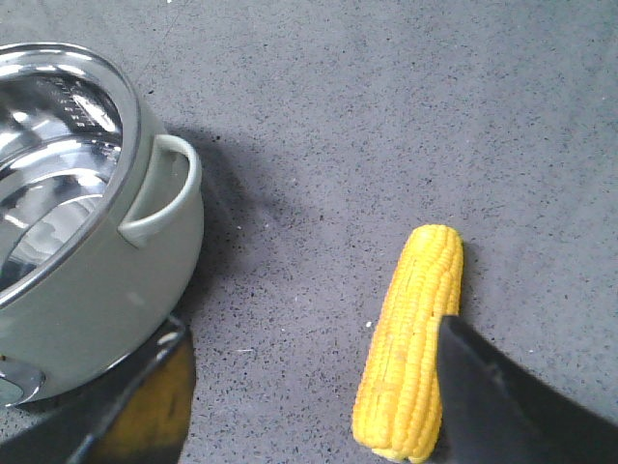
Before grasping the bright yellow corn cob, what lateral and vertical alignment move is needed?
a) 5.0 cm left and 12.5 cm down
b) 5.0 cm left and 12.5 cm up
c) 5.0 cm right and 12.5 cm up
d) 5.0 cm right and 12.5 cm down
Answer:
d
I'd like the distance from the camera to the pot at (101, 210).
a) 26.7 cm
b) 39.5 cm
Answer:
a
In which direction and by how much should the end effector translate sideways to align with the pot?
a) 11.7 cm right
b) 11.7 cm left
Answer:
b
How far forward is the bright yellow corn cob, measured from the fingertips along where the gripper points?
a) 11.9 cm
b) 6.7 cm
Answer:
a
